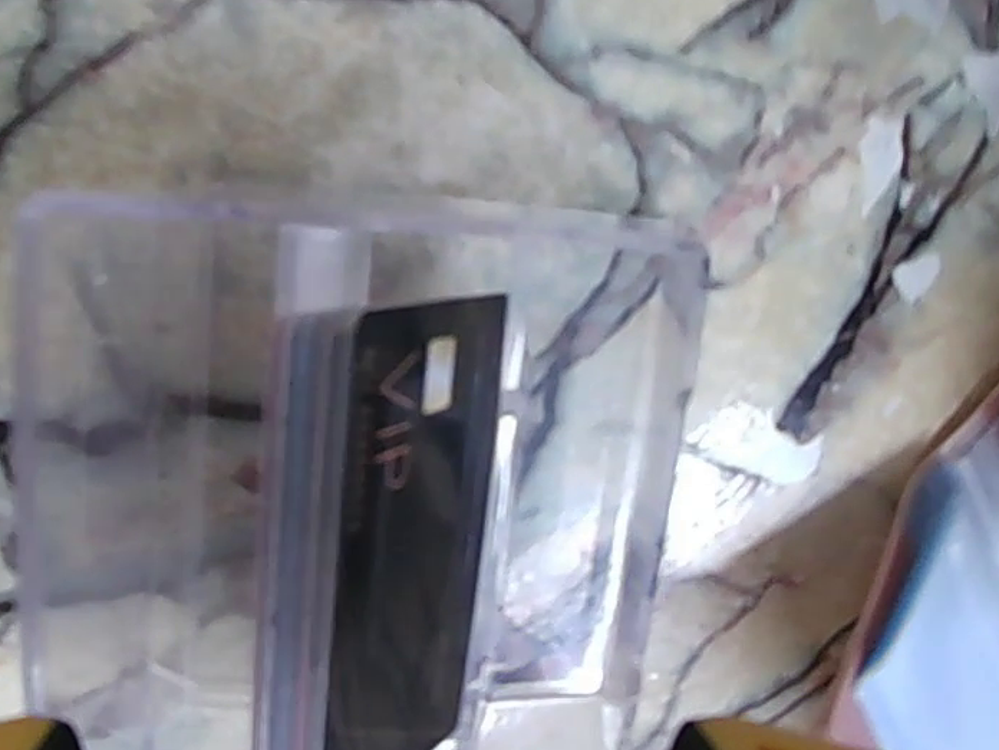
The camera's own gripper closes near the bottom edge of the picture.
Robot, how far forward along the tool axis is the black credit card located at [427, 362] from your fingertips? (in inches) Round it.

2

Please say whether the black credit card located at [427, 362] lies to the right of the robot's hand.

yes

